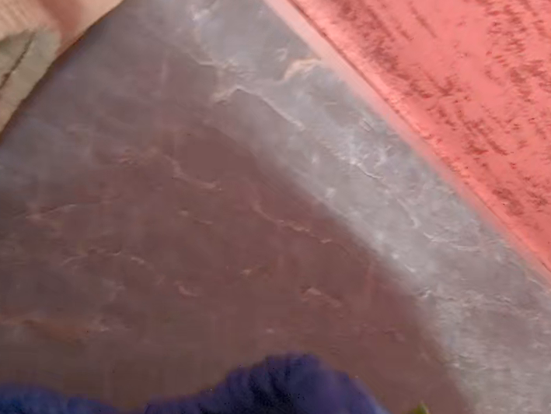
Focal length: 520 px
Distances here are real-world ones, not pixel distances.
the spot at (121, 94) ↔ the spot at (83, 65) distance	0.9 in
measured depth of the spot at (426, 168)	18.3 in
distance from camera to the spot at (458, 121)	18.2 in
